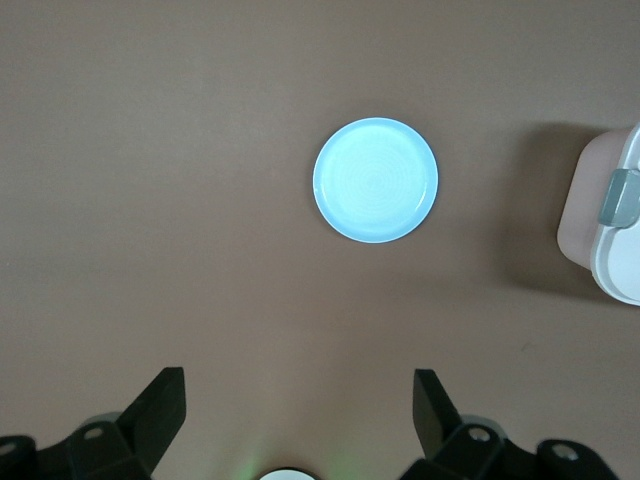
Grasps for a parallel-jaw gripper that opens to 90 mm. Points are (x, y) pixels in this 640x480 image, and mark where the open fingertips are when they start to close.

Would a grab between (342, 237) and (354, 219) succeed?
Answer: Yes

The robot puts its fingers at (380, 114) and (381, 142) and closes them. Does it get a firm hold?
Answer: Yes

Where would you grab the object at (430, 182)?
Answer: [[396, 197], [438, 217]]

